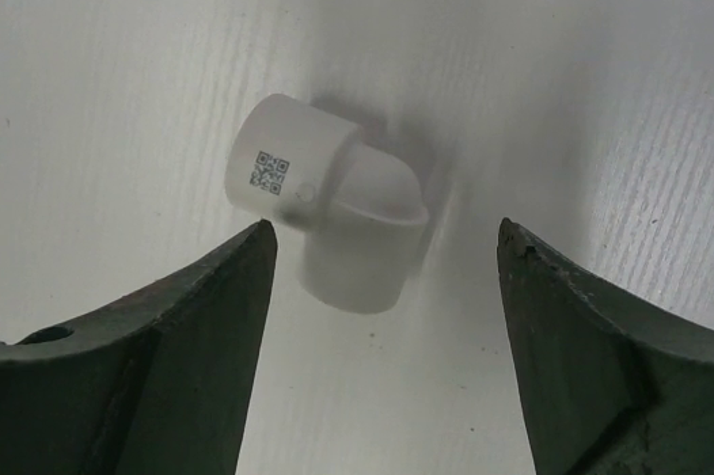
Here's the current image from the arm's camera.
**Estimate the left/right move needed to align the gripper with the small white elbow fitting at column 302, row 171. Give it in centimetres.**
2.3 cm left.

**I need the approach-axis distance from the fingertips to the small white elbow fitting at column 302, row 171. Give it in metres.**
0.011 m.

